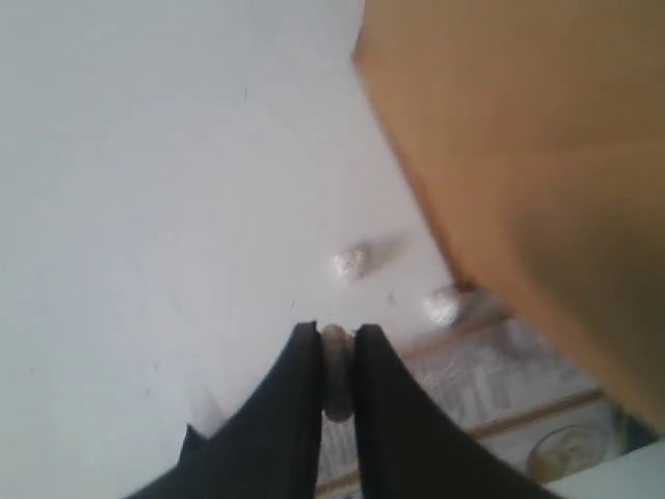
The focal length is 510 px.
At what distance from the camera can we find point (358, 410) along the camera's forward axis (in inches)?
3.15

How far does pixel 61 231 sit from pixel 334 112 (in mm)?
169

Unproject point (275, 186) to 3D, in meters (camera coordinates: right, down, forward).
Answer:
(-0.032, -0.023, 0.293)

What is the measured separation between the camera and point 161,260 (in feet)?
0.959

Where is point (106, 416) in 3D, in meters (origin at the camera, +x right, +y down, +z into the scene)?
(-0.126, 0.106, 0.290)

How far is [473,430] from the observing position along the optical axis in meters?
0.263

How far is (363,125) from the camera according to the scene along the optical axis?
29.3 centimetres

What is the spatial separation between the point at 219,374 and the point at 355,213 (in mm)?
119

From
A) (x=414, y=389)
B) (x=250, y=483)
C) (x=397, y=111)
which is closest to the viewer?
(x=250, y=483)

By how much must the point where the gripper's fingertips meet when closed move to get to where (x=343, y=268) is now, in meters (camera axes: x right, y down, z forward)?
(0.005, -0.008, 0.166)

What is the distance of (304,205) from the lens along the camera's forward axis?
292mm

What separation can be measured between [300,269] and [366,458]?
22.5 cm

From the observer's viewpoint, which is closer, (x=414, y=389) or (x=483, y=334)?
(x=414, y=389)

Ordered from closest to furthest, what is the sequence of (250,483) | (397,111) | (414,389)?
(250,483)
(414,389)
(397,111)

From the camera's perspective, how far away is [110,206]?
294mm

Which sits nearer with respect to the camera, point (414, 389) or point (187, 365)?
point (414, 389)

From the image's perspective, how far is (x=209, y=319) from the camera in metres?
0.291

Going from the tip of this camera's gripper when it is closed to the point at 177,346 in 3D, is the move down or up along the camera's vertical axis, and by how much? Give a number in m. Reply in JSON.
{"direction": "down", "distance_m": 0.036}

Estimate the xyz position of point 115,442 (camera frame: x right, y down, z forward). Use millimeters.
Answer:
(-120, 121, 289)

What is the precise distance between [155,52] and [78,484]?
0.247 metres

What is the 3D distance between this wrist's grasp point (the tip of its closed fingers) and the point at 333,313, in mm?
171

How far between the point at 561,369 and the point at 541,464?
48 mm

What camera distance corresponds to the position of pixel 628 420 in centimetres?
26.7

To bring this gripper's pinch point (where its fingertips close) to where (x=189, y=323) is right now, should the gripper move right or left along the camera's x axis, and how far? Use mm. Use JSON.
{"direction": "left", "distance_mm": 82}

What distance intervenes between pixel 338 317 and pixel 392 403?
0.209 m

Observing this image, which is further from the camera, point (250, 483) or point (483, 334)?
point (483, 334)

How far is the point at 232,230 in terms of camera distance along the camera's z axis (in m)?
0.292
